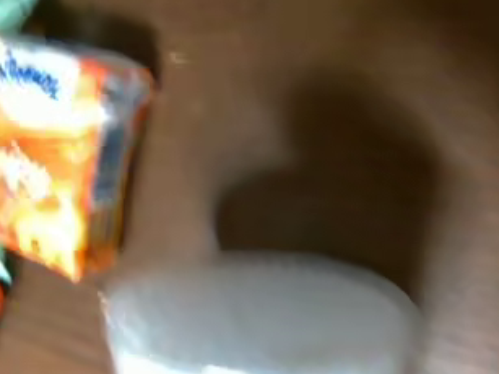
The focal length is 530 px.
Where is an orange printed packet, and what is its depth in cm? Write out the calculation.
Location: (67, 95)
Endpoints: (34, 258), (71, 47)
Span in the image = sqrt((71 - 34)^2 + (258 - 47)^2) = 214 px
True span: about 7.3 cm
Distance from the camera = focal length * true span / span in the image = 530 * 7.3 / 214 = 18.1 cm
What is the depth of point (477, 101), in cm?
14.6
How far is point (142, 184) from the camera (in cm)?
19.4
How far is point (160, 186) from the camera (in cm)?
19.1
